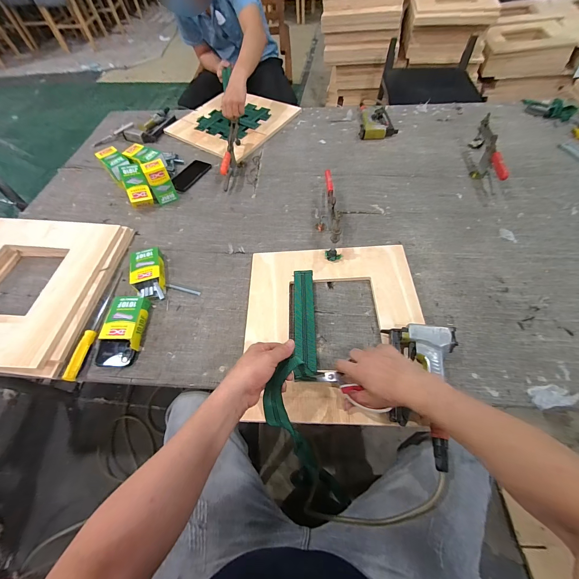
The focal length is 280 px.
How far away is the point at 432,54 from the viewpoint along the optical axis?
1.584 meters

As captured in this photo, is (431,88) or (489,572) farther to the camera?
(431,88)

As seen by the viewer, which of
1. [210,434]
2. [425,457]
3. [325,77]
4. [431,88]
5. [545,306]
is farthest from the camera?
[325,77]

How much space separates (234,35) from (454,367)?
156.0 cm

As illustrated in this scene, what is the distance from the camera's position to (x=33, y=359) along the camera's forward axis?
0.586 meters

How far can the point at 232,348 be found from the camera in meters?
0.624

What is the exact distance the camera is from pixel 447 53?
60.76 inches

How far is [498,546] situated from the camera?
78.9 centimetres

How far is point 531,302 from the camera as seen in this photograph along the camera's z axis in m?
0.638

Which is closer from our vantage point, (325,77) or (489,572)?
(489,572)

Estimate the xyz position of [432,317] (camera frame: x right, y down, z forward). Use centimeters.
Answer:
(32.5, 6.4, 63.0)

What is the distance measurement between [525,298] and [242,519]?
74.6cm

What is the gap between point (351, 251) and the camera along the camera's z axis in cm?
74.2

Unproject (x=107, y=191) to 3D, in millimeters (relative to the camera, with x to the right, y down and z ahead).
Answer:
(-630, -340, 960)

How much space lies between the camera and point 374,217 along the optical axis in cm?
82.2

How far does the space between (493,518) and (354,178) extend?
111.4cm

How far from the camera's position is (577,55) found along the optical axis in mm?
1536

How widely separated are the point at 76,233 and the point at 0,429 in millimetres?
911

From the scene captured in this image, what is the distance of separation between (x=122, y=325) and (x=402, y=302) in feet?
2.123

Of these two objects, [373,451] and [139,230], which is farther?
[373,451]

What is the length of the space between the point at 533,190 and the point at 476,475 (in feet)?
2.763

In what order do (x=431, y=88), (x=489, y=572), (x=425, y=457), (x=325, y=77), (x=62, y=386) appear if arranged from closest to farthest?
1. (x=425, y=457)
2. (x=489, y=572)
3. (x=62, y=386)
4. (x=431, y=88)
5. (x=325, y=77)

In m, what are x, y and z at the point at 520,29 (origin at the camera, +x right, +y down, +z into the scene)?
(1.421, -1.600, 1.705)
